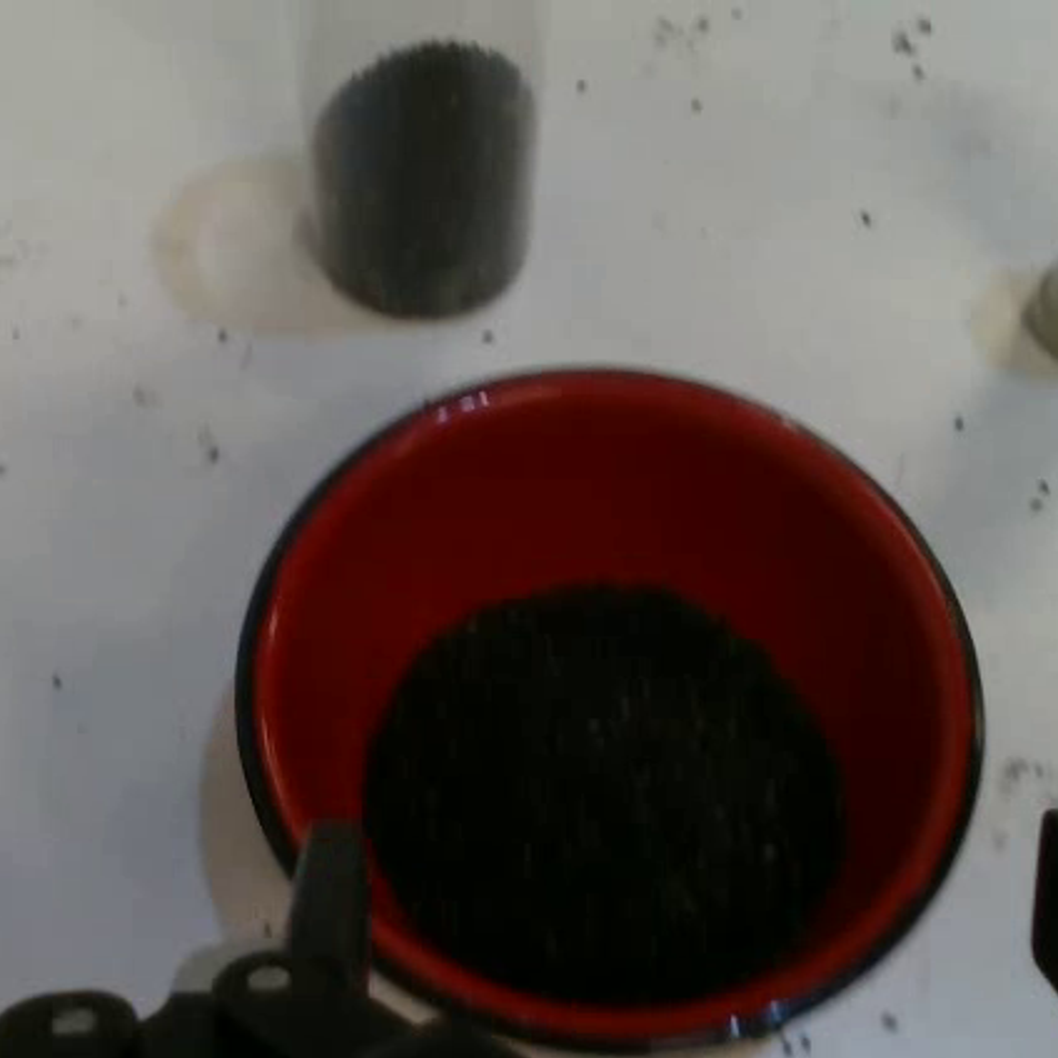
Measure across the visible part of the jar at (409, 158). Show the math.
Physical size ≈ 5.9 cm
Edge pixels: (310, 158), (532, 158)
Size in pixels = 532 − 310 = 222 px
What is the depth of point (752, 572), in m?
0.367
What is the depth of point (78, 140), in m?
0.472
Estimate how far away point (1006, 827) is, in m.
0.365
